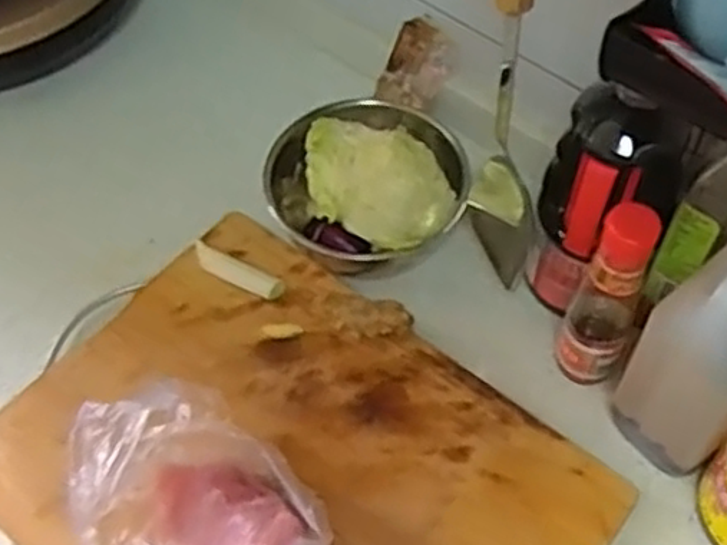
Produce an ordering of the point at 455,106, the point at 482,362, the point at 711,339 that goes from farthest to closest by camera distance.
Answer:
the point at 455,106 > the point at 482,362 > the point at 711,339

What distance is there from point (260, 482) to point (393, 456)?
0.101 m

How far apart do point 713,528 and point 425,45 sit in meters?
0.474

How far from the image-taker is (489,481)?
0.652 m

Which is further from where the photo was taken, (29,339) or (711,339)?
(29,339)

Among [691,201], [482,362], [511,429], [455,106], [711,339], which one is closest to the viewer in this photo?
[711,339]

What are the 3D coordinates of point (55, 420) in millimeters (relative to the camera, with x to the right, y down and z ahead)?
(-222, 107, 679)

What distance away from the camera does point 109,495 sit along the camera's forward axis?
24.11 inches

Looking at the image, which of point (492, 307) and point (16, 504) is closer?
point (16, 504)

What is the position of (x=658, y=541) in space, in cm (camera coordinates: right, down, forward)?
(21.3, 19.4, 63.9)

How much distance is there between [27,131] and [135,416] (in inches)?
14.70

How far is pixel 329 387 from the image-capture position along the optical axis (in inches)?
27.42

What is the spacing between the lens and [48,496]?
65.5 centimetres

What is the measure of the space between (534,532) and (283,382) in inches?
8.55

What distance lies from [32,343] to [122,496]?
0.163 metres

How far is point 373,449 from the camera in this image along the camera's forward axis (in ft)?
2.190

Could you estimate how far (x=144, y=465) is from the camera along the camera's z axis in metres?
0.628

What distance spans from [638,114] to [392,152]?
7.72 inches

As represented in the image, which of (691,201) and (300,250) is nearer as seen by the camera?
(691,201)

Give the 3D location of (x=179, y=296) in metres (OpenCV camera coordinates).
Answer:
(-0.147, 0.019, 0.746)

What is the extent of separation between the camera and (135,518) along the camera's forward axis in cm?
61.9

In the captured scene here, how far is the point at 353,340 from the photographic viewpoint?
2.331 feet

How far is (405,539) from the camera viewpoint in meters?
0.623
